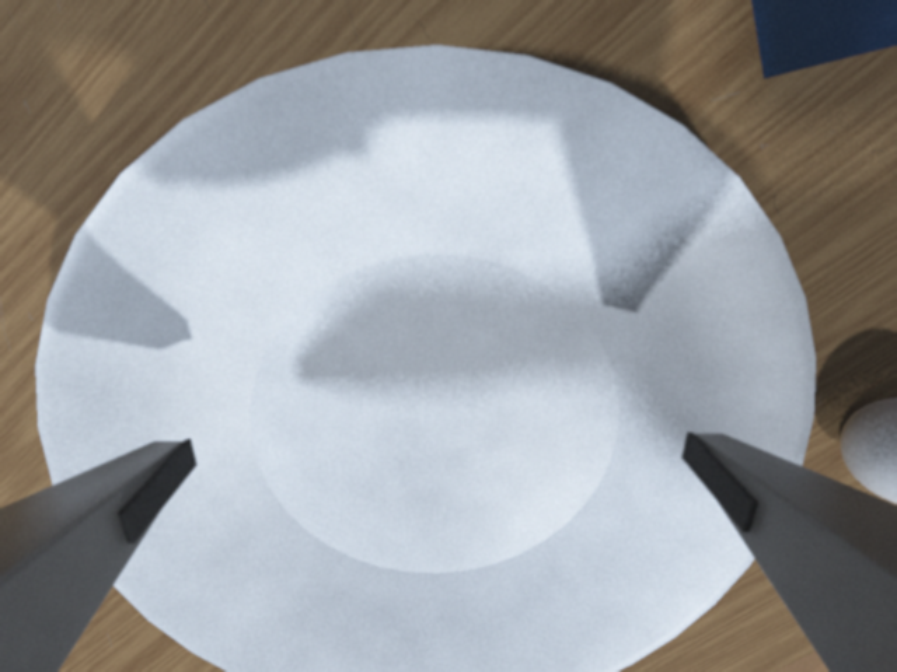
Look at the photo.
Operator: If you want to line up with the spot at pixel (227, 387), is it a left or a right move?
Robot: Left
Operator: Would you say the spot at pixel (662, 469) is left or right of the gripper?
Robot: Right
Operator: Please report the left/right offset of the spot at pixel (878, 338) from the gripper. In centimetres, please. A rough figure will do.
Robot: Right 12 centimetres
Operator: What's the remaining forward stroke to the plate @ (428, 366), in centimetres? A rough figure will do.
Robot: About 3 centimetres
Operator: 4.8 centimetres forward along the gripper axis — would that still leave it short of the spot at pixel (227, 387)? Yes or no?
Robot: No
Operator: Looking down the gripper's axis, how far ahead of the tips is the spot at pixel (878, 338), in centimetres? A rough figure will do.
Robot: About 4 centimetres
